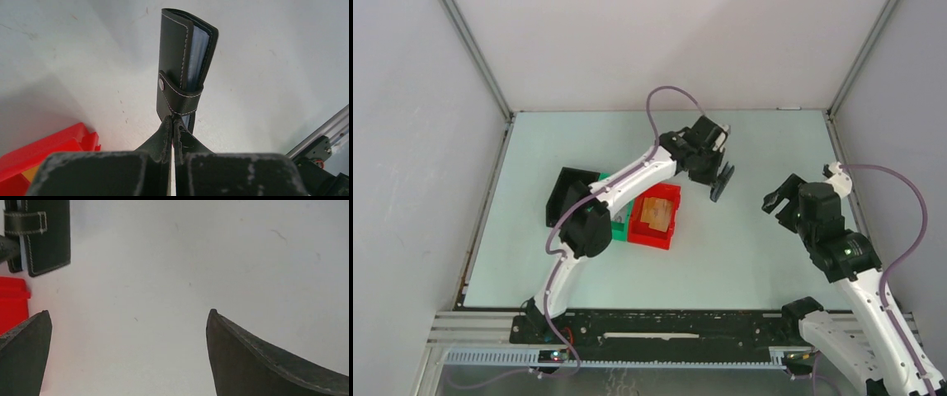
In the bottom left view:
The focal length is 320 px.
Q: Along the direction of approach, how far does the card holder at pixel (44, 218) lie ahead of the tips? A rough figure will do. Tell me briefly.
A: Close to 17 centimetres.
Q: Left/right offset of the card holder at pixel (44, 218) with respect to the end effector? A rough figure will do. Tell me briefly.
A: Just about 8 centimetres to the left.
